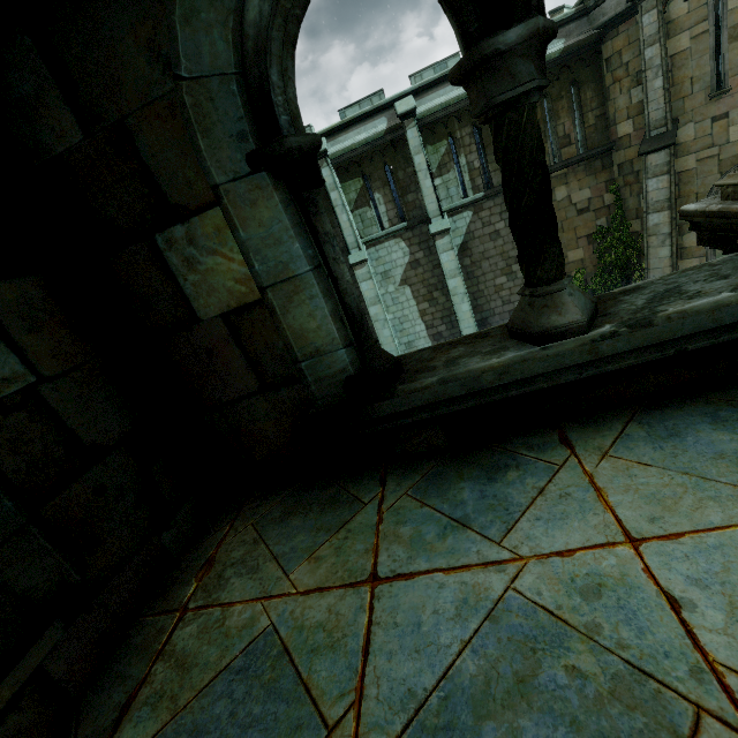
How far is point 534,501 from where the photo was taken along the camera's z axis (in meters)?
1.42

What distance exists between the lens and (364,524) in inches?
64.5

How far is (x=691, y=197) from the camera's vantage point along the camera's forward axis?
42.2 feet

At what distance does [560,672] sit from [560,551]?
1.16ft

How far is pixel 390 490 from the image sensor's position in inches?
70.0

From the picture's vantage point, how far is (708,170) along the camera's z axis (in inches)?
485

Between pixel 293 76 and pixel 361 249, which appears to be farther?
pixel 361 249

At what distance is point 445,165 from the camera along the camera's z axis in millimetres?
15078

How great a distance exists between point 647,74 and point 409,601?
1752 centimetres

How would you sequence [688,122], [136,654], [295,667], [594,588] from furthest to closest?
[688,122]
[136,654]
[295,667]
[594,588]

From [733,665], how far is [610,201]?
18099mm

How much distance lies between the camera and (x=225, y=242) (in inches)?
64.0

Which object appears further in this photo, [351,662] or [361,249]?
[361,249]

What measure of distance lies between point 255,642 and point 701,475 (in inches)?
65.5

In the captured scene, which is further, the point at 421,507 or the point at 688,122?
the point at 688,122

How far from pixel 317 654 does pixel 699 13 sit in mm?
18071

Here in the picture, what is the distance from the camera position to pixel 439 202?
15289mm

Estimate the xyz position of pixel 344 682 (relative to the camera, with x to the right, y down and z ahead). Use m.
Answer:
(-0.07, 0.93, 1.09)

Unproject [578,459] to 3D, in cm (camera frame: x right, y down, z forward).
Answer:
(87, 38, 153)

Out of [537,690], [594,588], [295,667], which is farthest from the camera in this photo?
[295,667]

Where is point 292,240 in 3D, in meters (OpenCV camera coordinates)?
(-0.33, -0.55, 1.58)

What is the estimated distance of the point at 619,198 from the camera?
14.6 metres

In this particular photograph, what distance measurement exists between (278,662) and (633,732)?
38.7 inches
